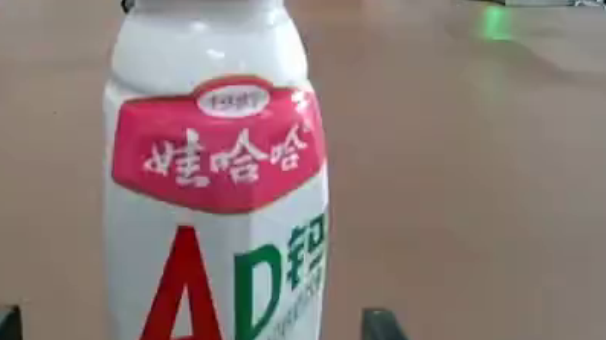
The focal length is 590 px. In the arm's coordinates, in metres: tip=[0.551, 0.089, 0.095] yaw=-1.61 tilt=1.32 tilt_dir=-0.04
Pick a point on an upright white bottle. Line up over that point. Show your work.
Upright white bottle: pixel (217, 209)
Spot straight below the gripper: (195, 316)
Offset right in the image ~ 0.006 m
Offset up in the image ~ -0.011 m (as if seen from straight overhead; perspective puts the point's pixel above the landing spot)
Image right, in the arm's axes = (cos(yaw), sin(yaw)) = (cos(-1.61), sin(-1.61)) = (-0.039, -0.999)
Image up, in the arm's axes = (-sin(yaw), cos(yaw)) = (0.999, -0.039)
Move = offset right * image right + offset up * image up = 0.006 * (-0.039, -0.999) + (-0.011) * (0.999, -0.039) = (-0.011, -0.006) m
New position = tip + move = (0.551, 0.089) + (-0.011, -0.006) = (0.540, 0.083) m
Distance to move = sqrt((-0.011)**2 + (-0.006)**2) = 0.013 m
Already lined up (within 0.02 m)? 0.013 < 0.02, so yes
